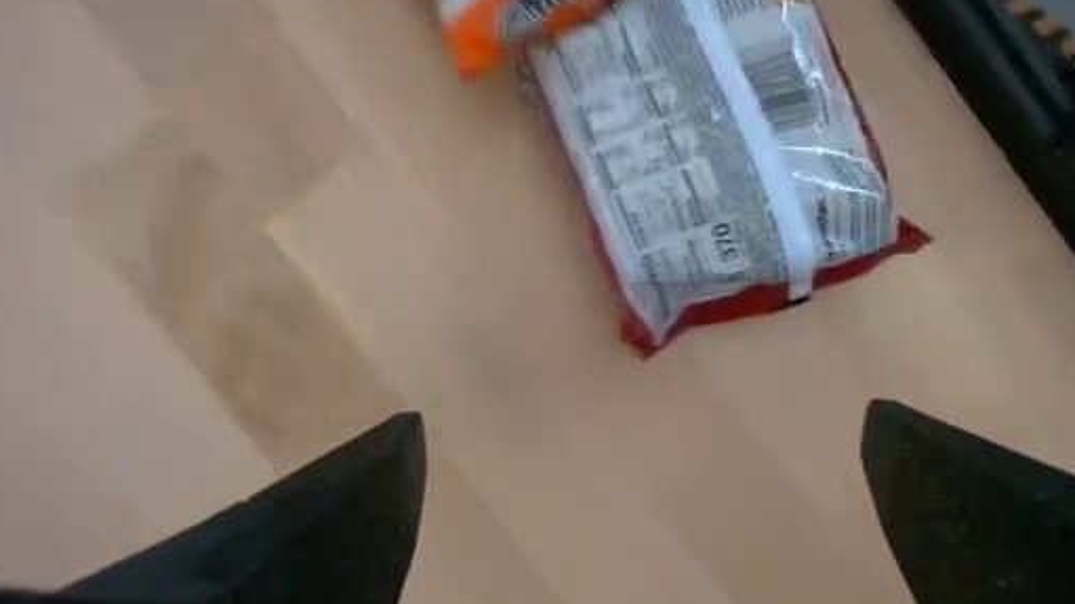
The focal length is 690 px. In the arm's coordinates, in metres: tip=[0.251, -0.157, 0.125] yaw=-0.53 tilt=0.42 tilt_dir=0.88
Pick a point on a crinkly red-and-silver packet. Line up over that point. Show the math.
Crinkly red-and-silver packet: at (714, 133)
Going straight down, the gripper lands at: (575, 407)
Offset right in the image ≈ 0.043 m
Offset up in the image ≈ 0.091 m
Image right, in the arm's axes = (cos(yaw), sin(yaw)) = (cos(-0.53), sin(-0.53)) = (0.863, -0.506)
Image up, in the arm's axes = (-sin(yaw), cos(yaw)) = (0.506, 0.863)
Move = offset right × image right + offset up × image up = 0.043 × (0.863, -0.506) + 0.091 × (0.506, 0.863) = (0.083, 0.057) m
Target = tip + move = (0.251, -0.157) + (0.083, 0.057) = (0.334, -0.100) m
Distance to move = √(0.083² + 0.057²) = 0.101 m
Already lined up (within 0.02 m)? 0.101 ≥ 0.02, so no
